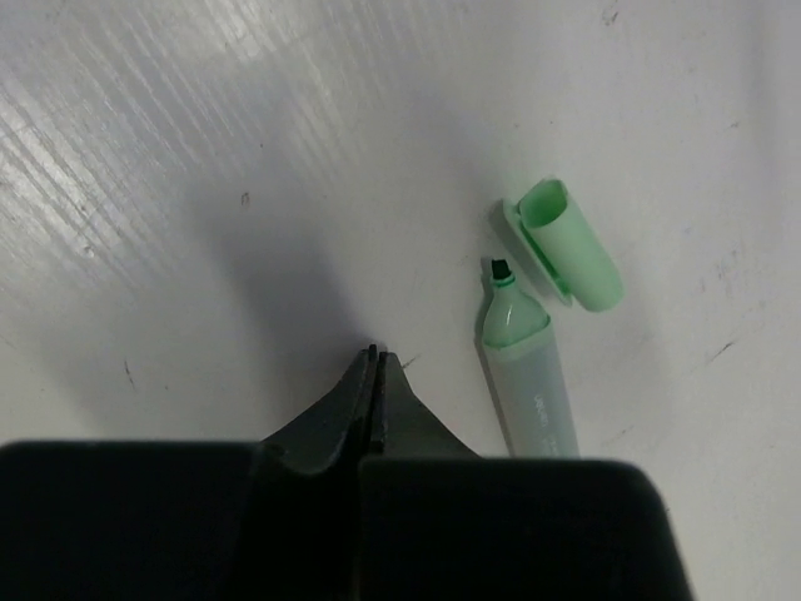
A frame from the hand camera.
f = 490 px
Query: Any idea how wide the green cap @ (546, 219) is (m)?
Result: Something like 0.018 metres.
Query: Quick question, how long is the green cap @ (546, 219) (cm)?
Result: 4.3 centimetres, roughly.
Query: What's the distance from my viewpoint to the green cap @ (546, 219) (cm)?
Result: It's 13.5 centimetres away.
